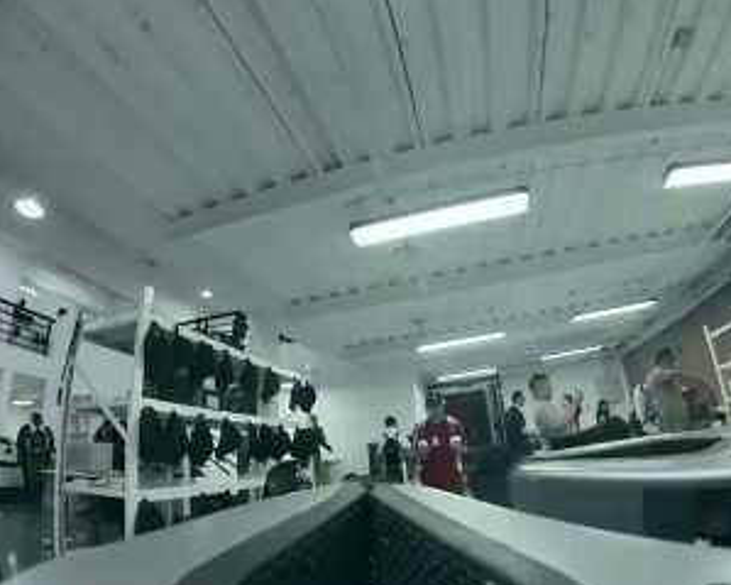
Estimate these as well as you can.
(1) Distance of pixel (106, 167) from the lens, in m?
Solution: The range from the camera to pixel (106, 167) is 2.14 metres.
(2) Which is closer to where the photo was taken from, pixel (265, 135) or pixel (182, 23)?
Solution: In this photo, of pixel (265, 135) and pixel (182, 23), the one closer to the camera is pixel (182, 23).
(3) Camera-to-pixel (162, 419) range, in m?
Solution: The z-distance from the camera to pixel (162, 419) is 1.68 metres.
